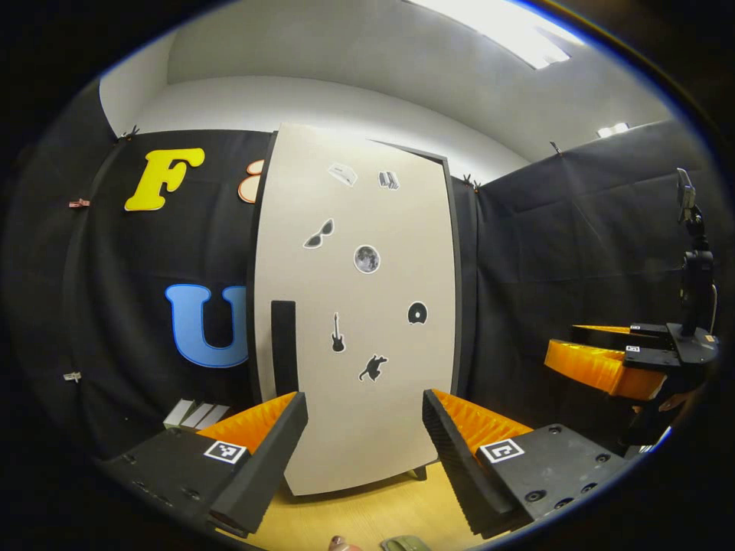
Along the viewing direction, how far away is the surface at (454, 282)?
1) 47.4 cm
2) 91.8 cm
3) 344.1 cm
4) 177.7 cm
1
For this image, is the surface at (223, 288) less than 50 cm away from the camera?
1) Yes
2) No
2
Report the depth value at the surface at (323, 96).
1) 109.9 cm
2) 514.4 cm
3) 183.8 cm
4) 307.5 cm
1
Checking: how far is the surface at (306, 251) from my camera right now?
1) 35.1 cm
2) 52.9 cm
1
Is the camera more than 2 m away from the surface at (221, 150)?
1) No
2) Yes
1
